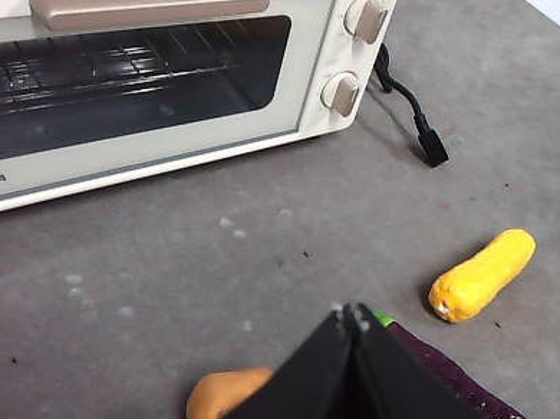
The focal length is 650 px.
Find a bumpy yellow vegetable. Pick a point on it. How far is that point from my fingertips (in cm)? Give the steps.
Where the fingertips would meet: at (356, 351), depth ≈ 12.3 cm
Bumpy yellow vegetable: at (465, 287), depth ≈ 49.5 cm
Forward = object depth - fingertip depth = 49.5 - 12.3 = 37.2 cm
Right of the fingertips ≈ 8.6 cm
Down from the fingertips ≈ 4.1 cm
Distance = sqrt(forward^2 + right^2 + down^2) = sqrt(37.2^2 + 8.6^2 + 4.1^2) = 38.4 cm
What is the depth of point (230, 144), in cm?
53.6
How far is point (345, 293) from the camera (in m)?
0.504
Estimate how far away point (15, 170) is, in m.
0.428
